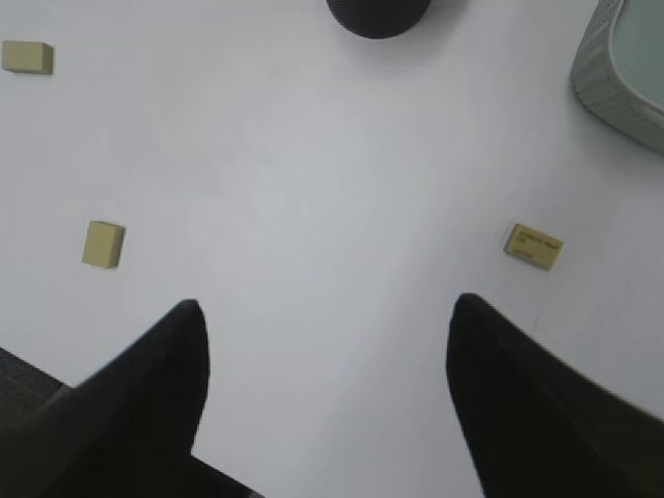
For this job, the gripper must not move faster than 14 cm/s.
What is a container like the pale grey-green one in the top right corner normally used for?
Holding or storing things
Based on this photo, what's the distance between the point at (533,246) and point (163,178), in mm? Reply in plain English.
Measured point to point, the point at (533,246) and point (163,178) are 268mm apart.
Distance from point (332,263) to point (239,165), in mm? Reply in plain English.
A straight line from point (239,165) to point (332,263) would be 99mm long.
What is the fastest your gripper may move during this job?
My gripper may move at up to 14 cm/s.
Find the depth of point (332,263). In mm, please. Reply in plain English.
The depth of point (332,263) is 370mm.
Are the camera and the point at (533,246) less than 800mm apart? True or false?
True
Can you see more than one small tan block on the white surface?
Yes, there is more than one small tan block on the white surface.
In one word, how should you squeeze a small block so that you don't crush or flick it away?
Gently
